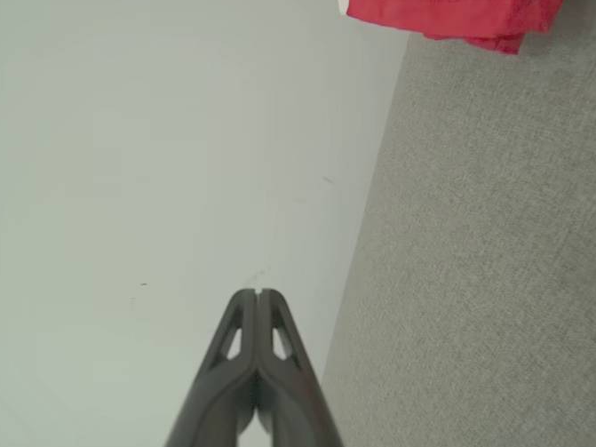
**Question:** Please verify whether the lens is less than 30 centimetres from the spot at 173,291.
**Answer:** no

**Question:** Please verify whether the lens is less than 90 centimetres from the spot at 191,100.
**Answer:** yes

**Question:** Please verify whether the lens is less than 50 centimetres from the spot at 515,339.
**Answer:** yes

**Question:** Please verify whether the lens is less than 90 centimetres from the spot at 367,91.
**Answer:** yes

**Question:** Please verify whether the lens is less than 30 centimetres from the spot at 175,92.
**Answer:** no

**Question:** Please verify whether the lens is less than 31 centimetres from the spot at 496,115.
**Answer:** yes

